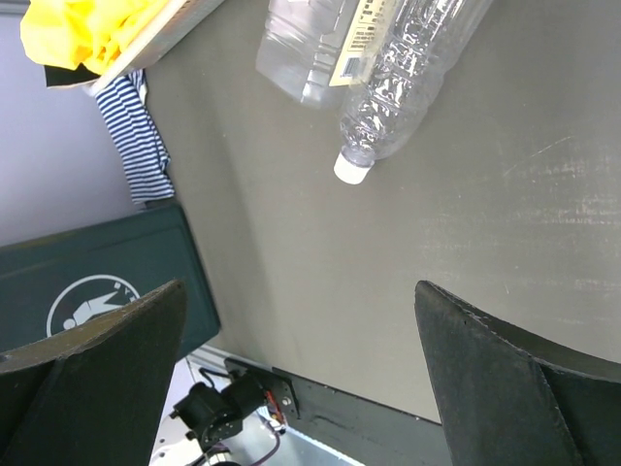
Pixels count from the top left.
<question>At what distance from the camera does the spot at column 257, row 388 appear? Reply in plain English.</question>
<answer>I'd say 65.8 cm.</answer>
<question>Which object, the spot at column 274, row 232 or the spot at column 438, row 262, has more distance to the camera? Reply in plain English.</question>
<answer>The spot at column 274, row 232.</answer>
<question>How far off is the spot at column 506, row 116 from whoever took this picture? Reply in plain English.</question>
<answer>The depth is 27.6 cm.</answer>
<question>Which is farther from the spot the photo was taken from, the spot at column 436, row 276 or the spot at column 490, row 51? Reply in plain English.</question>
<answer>I think the spot at column 436, row 276.</answer>
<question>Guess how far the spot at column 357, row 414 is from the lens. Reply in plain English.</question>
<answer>Approximately 51.7 cm.</answer>
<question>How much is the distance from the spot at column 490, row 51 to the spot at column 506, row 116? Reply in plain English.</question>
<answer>Best guess: 4.7 cm.</answer>
